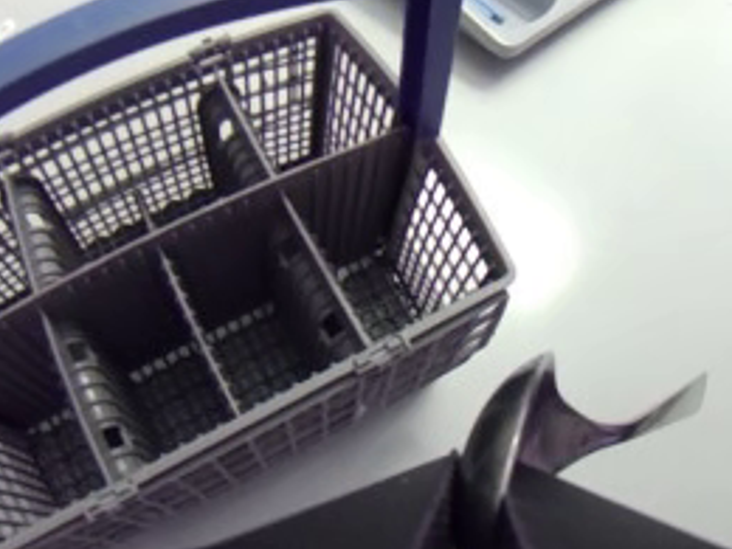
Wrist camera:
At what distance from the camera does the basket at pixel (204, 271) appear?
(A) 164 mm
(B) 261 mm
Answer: B
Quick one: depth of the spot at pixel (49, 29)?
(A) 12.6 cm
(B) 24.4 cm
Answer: A
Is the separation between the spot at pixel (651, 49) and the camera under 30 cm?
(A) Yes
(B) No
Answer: B
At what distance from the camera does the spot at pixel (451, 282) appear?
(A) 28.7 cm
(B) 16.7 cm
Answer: A
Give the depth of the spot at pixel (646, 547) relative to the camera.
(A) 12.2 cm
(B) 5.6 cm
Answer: B
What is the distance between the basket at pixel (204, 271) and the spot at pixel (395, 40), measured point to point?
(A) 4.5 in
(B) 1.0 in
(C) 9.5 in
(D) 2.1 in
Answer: C
